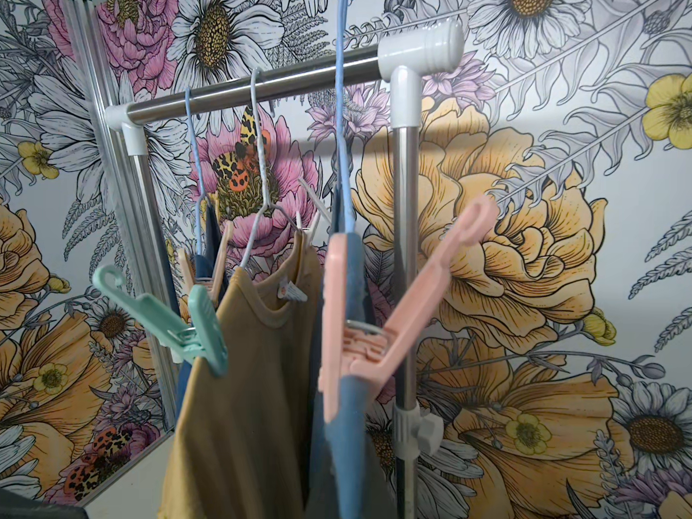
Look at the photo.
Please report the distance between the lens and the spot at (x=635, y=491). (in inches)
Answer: 17.3
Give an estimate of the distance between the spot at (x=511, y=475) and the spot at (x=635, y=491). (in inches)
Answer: 6.0
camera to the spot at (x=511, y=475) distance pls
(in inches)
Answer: 20.4
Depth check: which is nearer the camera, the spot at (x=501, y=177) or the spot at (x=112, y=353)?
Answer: spot at (x=501, y=177)
